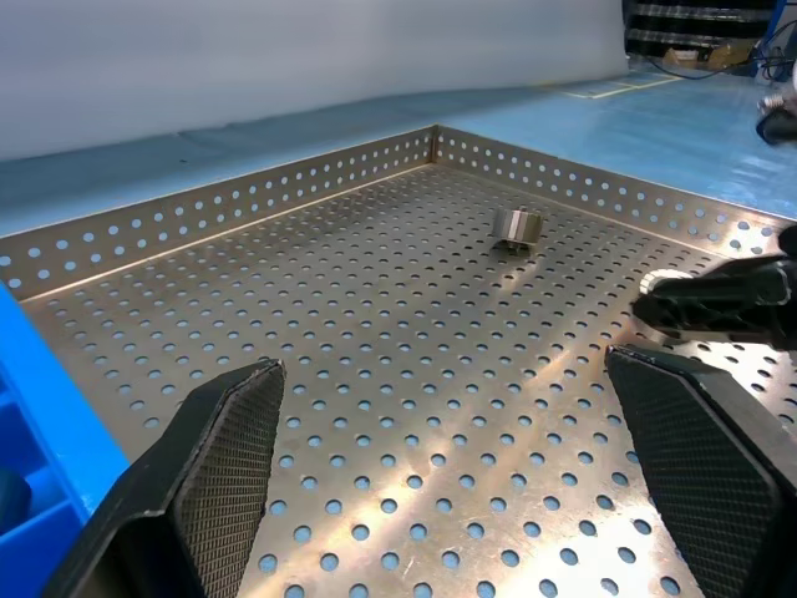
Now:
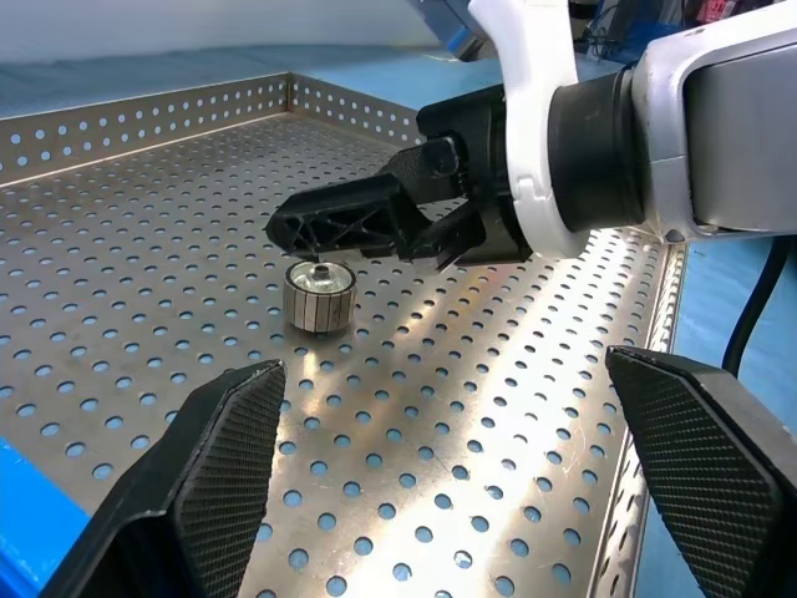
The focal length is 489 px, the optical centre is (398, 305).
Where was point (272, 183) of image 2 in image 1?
[420, 241]
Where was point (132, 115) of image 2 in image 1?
[293, 177]
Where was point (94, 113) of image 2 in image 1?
[262, 178]
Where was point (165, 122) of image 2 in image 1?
[320, 181]
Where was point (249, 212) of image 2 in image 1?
[399, 273]
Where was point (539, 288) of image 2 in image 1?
hidden
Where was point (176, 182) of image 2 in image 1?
[329, 241]
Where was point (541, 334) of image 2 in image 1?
hidden
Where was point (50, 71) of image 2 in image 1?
[224, 134]
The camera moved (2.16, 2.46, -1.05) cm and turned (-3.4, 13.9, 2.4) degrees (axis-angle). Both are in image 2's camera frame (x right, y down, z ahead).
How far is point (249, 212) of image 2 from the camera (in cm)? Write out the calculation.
Match in image 1: (399, 273)
Lens distortion: small
With the camera's turn undone = (399, 273) rotated by (3.4, -13.9, -2.4) degrees = (276, 245)
Parallax in y = 245 - 212 = 33 px
Pixels from centre = 245 - 305 = -60 px
Depth = (focal length * move down - pixels from centre * move ahead) / parallax = (489 * 2.46 - (-60) * (-1.05)) / 33 = (1202.94 - 63) / 33 = 1139.94 / 33 = 34.5 cm
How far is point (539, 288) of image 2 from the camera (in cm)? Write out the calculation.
Match in image 1: hidden, so can't triangulate
Depth: about 31.0 cm
